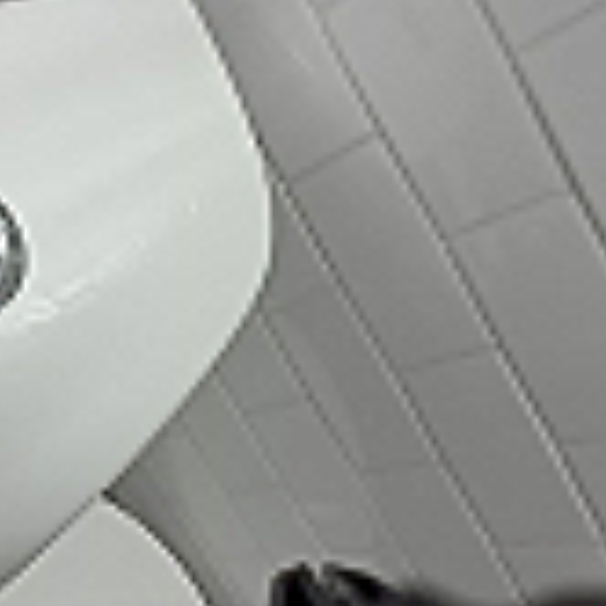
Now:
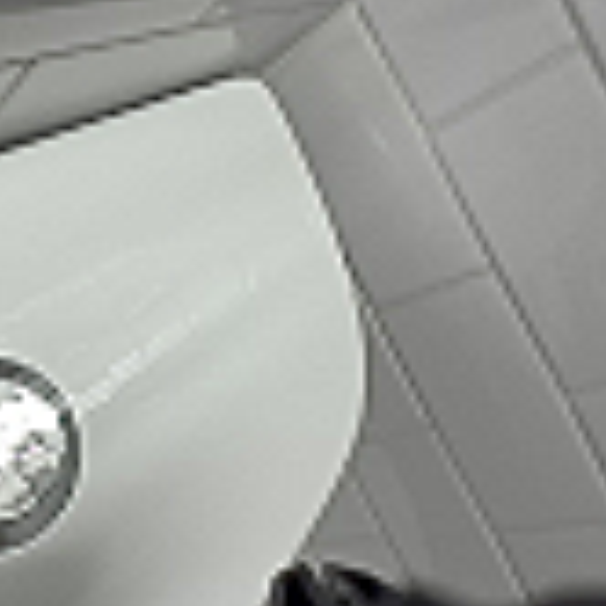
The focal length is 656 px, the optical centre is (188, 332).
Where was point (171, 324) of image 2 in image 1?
[98, 167]
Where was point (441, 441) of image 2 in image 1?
[346, 297]
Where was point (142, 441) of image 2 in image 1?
[77, 254]
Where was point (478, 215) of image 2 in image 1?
[363, 87]
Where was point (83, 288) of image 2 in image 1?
[21, 130]
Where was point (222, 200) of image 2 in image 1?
[140, 71]
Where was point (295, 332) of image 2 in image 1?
[208, 185]
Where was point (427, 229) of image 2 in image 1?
[323, 105]
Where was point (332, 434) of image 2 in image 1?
[242, 269]
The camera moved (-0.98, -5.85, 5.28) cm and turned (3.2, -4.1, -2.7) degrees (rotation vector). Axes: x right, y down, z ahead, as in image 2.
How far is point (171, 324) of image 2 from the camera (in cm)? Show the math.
Same point in image 1: (98, 167)
Lens distortion: small
Corrected for the turn = (98, 167) rotated by (-3.2, 4.1, 2.7) degrees = (153, 204)
Parallax in y = 204 - 324 = -120 px
Pixels from centre = 204 - 332 = -128 px
Depth = (focal length * move down - pixels from centre * move ahead) / parallax = (656 * (-5.85) - (-128) * 5.28) / (-120) = (-3837.6 - (-675.84)) / (-120) = -3161.76 / (-120) = 26.3 cm
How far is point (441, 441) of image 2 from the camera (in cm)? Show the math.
Same point in image 1: (346, 297)
Lens distortion: small
Corrected for the turn = (346, 297) rotated by (-3.2, 4.1, 2.7) degrees = (397, 342)
Parallax in y = 342 - 441 = -99 px
Pixels from centre = 342 - 332 = 10 px
Depth = (focal length * move down - pixels from centre * move ahead) / parallax = (656 * (-5.85) - 10 * 5.28) / (-99) = (-3837.6 - 52.8) / (-99) = -3890.4 / (-99) = 39.3 cm
